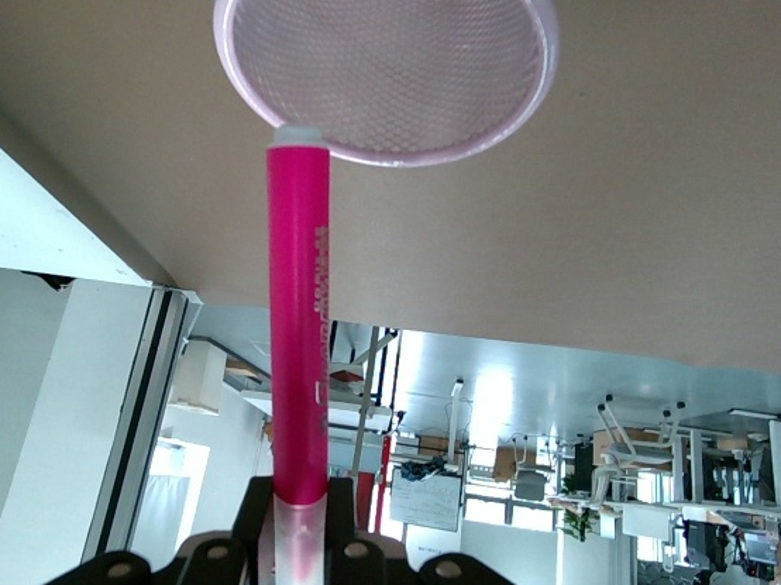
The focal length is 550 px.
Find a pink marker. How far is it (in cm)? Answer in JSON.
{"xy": [299, 367], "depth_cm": 13.1}
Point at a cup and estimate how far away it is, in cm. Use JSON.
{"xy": [386, 55], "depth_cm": 17.4}
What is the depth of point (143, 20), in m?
0.26
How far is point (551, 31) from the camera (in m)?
0.14
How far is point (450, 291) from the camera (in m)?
0.55
